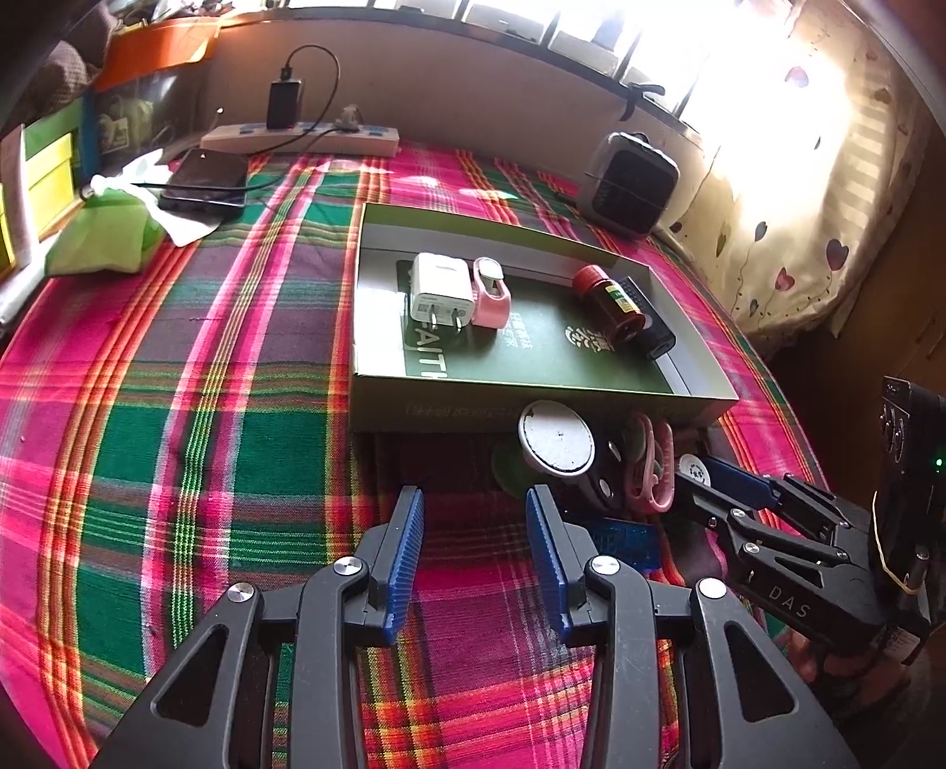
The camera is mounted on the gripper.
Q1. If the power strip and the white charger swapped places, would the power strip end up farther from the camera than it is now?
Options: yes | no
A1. no

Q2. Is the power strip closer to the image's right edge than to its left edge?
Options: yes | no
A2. no

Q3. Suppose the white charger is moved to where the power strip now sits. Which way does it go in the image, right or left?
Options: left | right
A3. left

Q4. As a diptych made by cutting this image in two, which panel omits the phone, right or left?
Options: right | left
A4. right

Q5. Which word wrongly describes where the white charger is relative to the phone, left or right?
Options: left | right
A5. left

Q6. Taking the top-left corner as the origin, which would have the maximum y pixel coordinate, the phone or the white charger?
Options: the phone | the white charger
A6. the white charger

